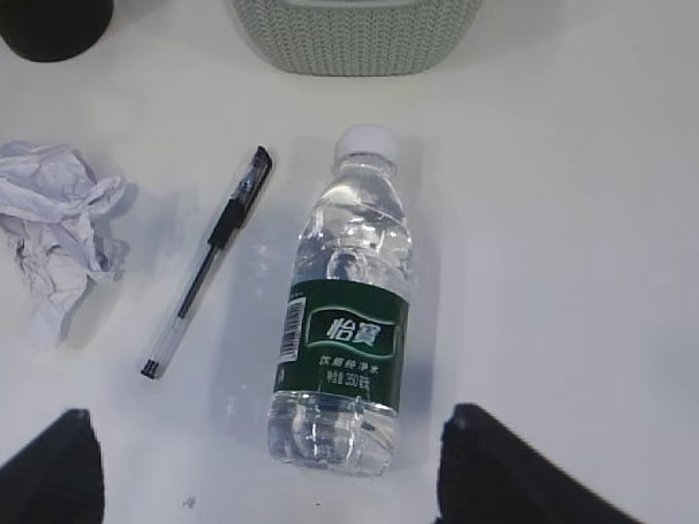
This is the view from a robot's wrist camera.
> How far ahead of the fingertips, along the gripper's axis, is the bottle @ column 333, row 412 (centimetres)? Write numbers in words.
Fourteen centimetres
> How far ahead of the fingertips, along the gripper's axis, is the paper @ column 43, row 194 (centimetres)? Write numbers in words.
Twenty-five centimetres
> How far ahead of the fingertips, along the gripper's axis, is the basket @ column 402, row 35 (centimetres)? Write numbers in words.
Twenty-eight centimetres
> how much to nudge the hand left or right for the basket
In centimetres, please. Write numbers in words.
Eight centimetres to the right
> Would you say the end effector should go up or down, in its camera view, to point directly at the basket?
Up
> teleop check: sideways distance from claw to the bottle @ column 333, row 412 (centimetres)? Write numbers in words.
Three centimetres to the right
> gripper to the paper: go left or go right?
Left
